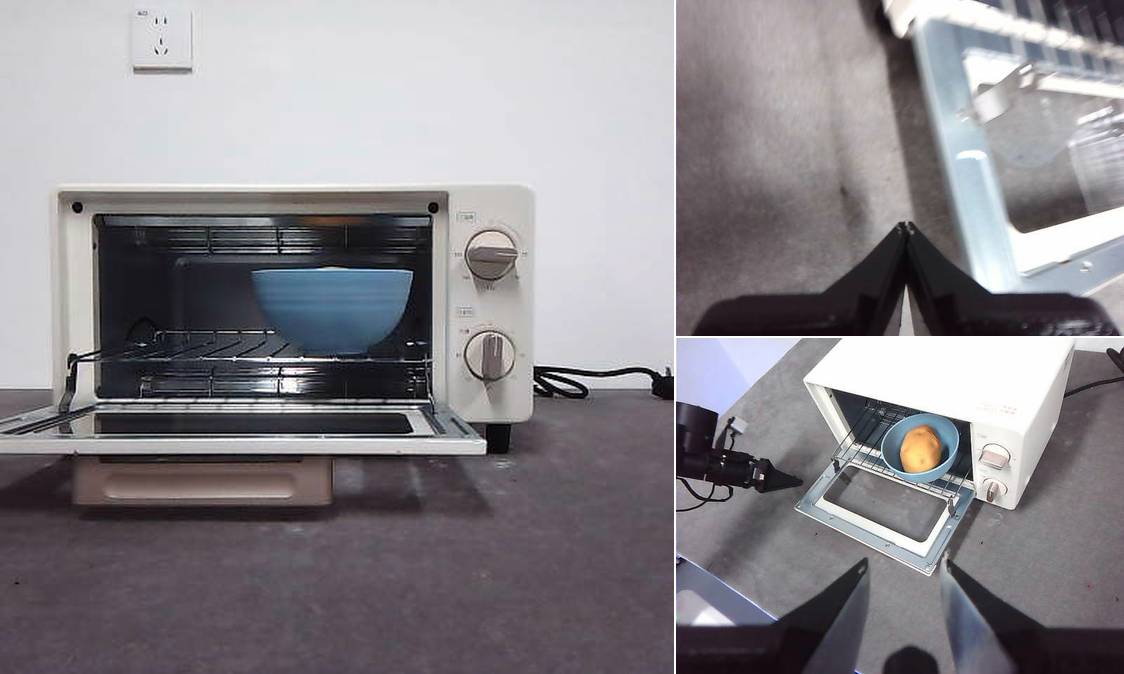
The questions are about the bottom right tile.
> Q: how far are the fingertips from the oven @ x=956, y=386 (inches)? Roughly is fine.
14in
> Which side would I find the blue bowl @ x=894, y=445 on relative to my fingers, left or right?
Left
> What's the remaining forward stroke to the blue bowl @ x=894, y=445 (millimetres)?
399mm
